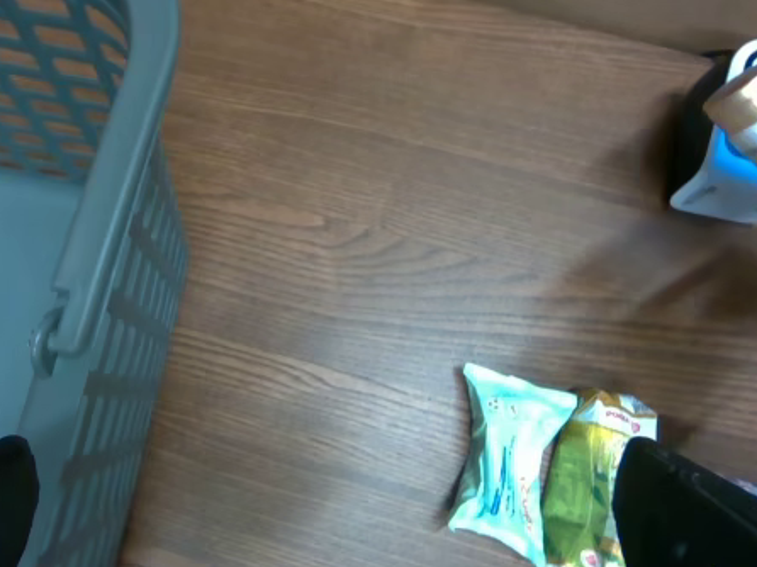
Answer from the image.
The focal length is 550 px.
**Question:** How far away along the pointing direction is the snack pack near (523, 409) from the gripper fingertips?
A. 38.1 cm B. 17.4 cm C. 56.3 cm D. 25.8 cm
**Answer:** D

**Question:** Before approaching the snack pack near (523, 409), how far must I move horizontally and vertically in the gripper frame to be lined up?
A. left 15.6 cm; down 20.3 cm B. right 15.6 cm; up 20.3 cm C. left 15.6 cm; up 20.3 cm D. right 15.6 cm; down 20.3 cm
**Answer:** D

